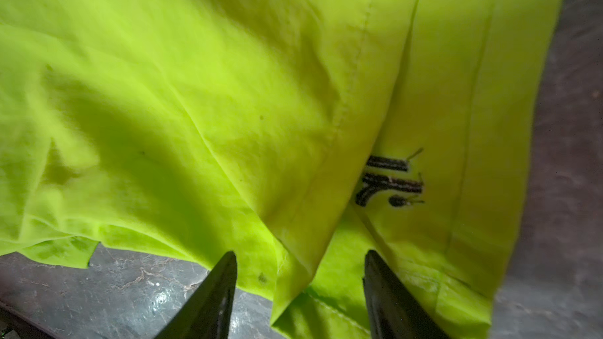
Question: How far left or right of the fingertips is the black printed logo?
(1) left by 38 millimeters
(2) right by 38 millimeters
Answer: (2)

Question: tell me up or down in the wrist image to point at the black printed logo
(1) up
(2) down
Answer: (1)

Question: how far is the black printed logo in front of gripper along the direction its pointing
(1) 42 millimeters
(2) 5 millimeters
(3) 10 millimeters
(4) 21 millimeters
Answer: (4)

